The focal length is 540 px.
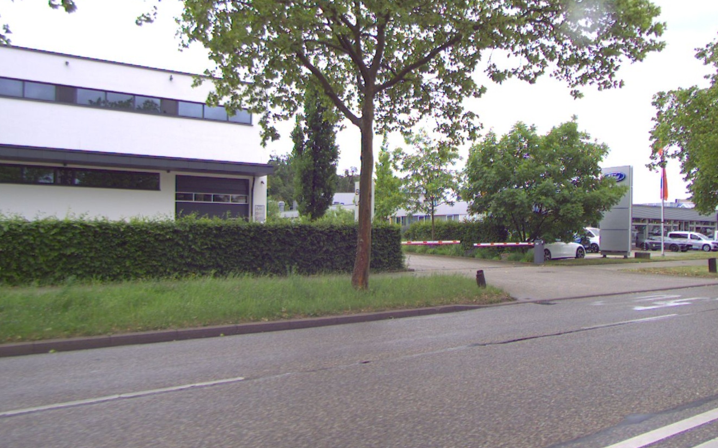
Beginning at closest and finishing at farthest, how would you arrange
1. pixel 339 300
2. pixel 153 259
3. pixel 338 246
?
pixel 339 300 → pixel 153 259 → pixel 338 246

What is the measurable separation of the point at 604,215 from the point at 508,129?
695 cm

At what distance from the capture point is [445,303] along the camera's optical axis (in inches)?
467

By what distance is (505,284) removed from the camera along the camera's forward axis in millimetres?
15203

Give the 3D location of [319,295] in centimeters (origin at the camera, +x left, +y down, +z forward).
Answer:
(84, 144, 1129)

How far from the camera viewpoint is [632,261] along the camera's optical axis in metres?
23.7

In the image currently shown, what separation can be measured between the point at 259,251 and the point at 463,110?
23.1ft

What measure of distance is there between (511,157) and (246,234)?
15.3 meters

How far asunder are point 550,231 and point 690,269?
595cm

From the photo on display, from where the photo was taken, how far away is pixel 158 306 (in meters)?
9.48

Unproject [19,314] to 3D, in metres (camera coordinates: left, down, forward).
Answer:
(5.50, 1.41, 8.54)

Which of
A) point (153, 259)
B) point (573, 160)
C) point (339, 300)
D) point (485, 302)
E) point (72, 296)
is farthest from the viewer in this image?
point (573, 160)

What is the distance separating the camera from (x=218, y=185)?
99.7ft

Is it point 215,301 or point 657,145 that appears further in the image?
point 657,145

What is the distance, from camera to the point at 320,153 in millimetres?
20815

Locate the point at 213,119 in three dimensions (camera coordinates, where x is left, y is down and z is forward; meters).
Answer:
(8.17, -5.64, 29.81)

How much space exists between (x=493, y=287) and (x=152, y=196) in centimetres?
2065

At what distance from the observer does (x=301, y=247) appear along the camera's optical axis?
16838 millimetres

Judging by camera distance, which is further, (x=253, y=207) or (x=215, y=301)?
(x=253, y=207)

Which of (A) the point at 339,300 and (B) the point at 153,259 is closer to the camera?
(A) the point at 339,300

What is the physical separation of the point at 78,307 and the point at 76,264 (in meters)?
4.65

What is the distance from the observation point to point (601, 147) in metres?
25.9

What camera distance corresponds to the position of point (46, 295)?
385 inches
